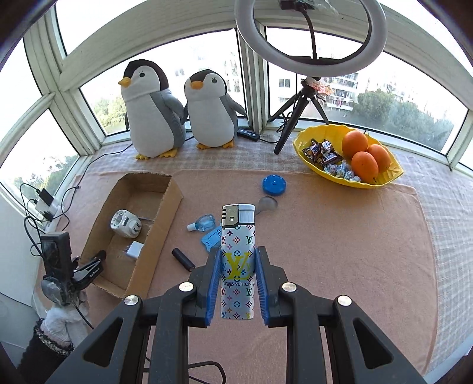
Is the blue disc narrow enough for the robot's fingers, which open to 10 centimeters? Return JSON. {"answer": true}
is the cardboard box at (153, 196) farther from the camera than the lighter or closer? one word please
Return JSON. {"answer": "farther"}
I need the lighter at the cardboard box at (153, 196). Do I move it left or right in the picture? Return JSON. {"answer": "left"}
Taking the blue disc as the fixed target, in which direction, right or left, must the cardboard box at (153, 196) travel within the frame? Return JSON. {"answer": "right"}
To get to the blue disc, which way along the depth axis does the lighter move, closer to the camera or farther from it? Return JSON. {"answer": "farther"}
